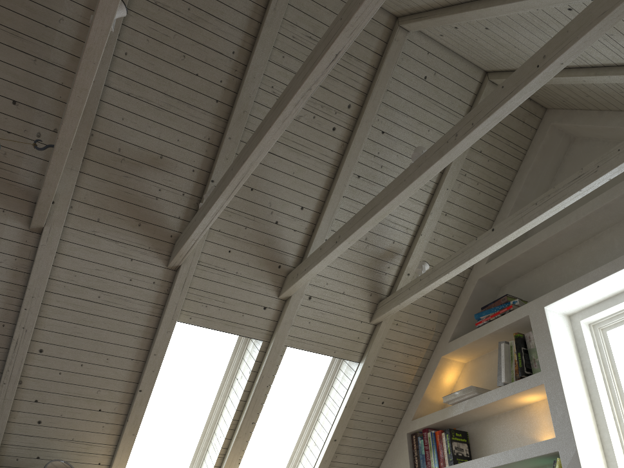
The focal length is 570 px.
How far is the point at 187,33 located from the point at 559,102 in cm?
194

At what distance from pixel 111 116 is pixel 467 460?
8.49 ft

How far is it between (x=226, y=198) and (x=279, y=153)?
58cm

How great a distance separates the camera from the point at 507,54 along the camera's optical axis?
274 centimetres

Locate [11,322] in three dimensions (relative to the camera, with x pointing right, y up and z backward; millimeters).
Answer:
(-1331, -389, -2474)

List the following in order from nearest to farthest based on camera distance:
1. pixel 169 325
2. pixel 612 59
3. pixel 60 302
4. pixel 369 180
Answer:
pixel 612 59, pixel 60 302, pixel 169 325, pixel 369 180

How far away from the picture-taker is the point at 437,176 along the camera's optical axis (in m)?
3.14

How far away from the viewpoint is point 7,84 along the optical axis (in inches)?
89.8

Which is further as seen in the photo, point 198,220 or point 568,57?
point 198,220

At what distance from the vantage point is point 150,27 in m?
2.43

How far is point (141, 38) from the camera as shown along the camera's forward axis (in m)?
2.43

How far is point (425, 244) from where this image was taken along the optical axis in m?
3.18

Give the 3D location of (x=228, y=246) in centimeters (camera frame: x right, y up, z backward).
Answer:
(-41, -6, -278)

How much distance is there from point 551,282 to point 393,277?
0.87 m

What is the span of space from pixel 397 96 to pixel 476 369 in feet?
5.48

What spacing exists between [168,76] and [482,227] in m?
1.92

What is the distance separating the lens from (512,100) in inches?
74.8

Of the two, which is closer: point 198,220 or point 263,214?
point 198,220

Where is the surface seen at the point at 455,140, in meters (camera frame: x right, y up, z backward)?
(0.51, 0.33, -2.07)

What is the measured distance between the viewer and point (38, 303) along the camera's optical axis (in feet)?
8.08

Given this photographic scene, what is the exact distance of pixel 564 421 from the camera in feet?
8.39

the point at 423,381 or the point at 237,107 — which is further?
the point at 423,381

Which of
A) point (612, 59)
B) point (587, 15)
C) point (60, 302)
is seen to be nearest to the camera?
point (587, 15)
